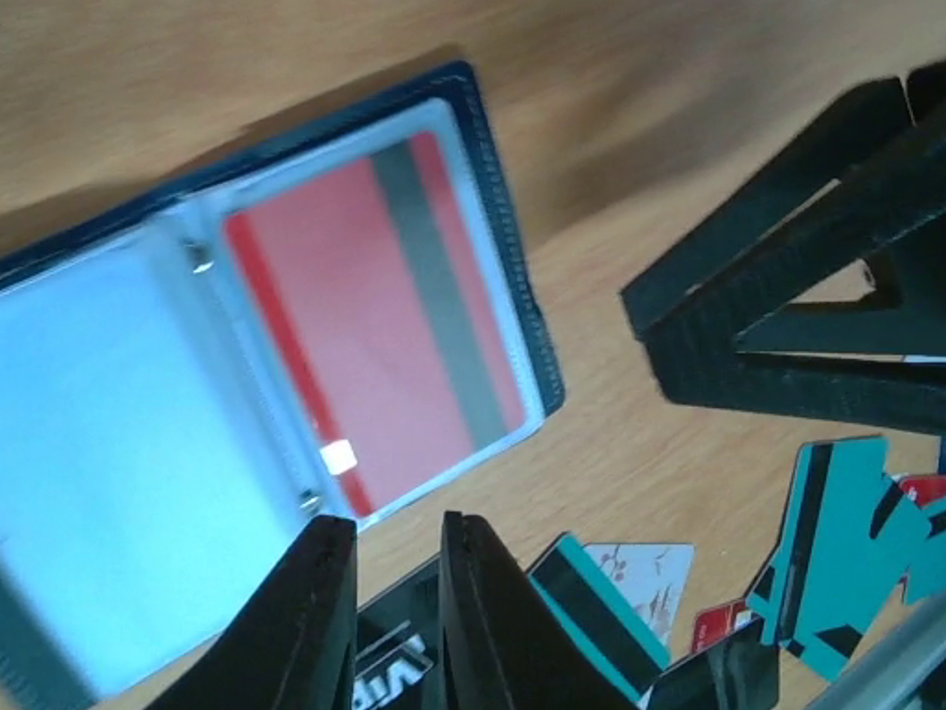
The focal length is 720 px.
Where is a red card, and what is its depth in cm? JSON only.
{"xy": [356, 258], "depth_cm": 16.6}
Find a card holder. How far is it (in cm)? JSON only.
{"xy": [91, 433], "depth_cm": 14.6}
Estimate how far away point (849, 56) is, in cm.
23.5
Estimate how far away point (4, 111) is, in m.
0.139
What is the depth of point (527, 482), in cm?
21.9
